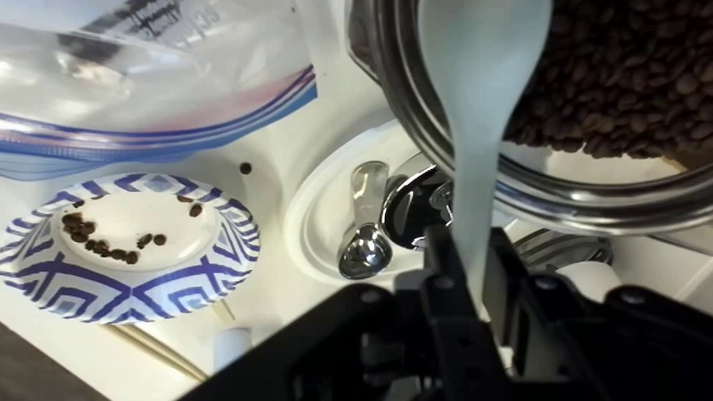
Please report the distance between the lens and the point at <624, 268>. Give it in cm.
about 55.4 centimetres

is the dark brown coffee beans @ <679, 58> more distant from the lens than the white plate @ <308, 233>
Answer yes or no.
no

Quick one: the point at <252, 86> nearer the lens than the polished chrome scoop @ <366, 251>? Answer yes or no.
yes

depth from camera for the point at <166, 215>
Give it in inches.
about 14.1 inches

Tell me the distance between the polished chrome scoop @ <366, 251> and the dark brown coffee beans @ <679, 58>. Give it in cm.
about 28.0 centimetres

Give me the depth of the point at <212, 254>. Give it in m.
about 0.385 metres

